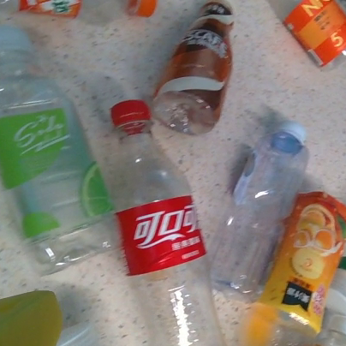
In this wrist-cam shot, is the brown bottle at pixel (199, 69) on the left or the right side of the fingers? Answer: I'd say left.
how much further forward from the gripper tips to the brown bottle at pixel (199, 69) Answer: Close to 21.2 centimeters.
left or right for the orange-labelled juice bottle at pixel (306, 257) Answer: The answer is right.
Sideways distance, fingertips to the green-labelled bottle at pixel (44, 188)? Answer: It comes to 10.6 centimeters left.
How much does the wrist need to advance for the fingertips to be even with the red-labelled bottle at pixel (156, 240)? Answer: About 11.4 centimeters along the axis.
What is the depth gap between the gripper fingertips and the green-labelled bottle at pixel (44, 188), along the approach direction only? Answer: 10.4 centimeters more.
